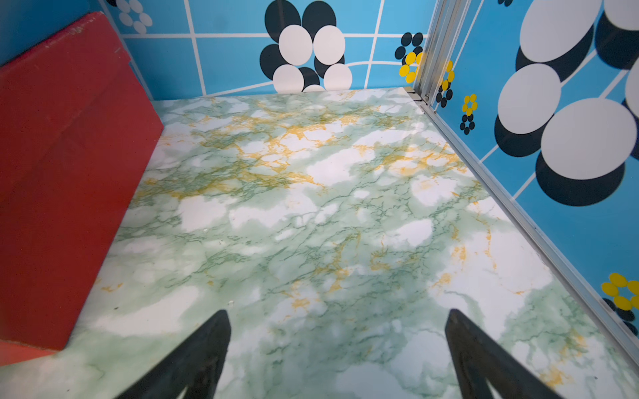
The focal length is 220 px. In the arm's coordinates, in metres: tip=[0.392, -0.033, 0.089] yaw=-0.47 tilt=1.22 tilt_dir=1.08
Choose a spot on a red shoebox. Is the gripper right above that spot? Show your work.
Red shoebox: pixel (81, 125)
Where the gripper would land: (326, 358)
Offset right in the image ≈ -0.194 m
Offset up in the image ≈ 0.122 m
Image right, in the arm's axes = (cos(yaw), sin(yaw)) = (cos(-0.47), sin(-0.47)) = (0.892, -0.453)
Image up, in the arm's axes = (-sin(yaw), cos(yaw)) = (0.453, 0.892)
Move = offset right * image right + offset up * image up = -0.194 * (0.892, -0.453) + 0.122 * (0.453, 0.892) = (-0.118, 0.197) m
Goal = tip + move = (0.392, -0.033) + (-0.118, 0.197) = (0.274, 0.164) m
Length of the move = sqrt((-0.118)^2 + 0.197^2) = 0.230 m
Lined up (within 0.02 m)? 0.230 >= 0.02, so no
